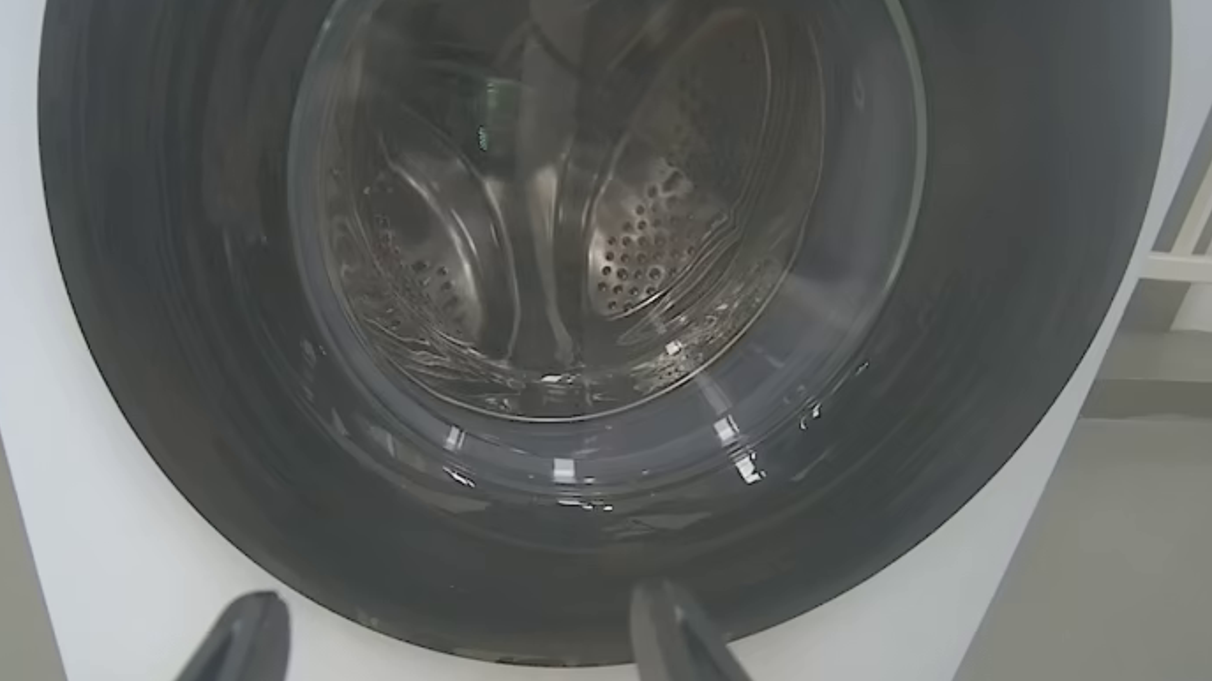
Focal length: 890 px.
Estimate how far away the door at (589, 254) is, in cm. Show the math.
Physical size ≈ 46.8 cm
Endpoints: (57, 254), (1129, 254)
Size in the image = 1129 - 57 = 1072 px
Distance = focal length · physical size / size in the image = 890 · 46.8 / 1072 = 38.9 cm
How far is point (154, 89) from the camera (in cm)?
34.2
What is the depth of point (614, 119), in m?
0.430
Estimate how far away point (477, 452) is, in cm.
48.4
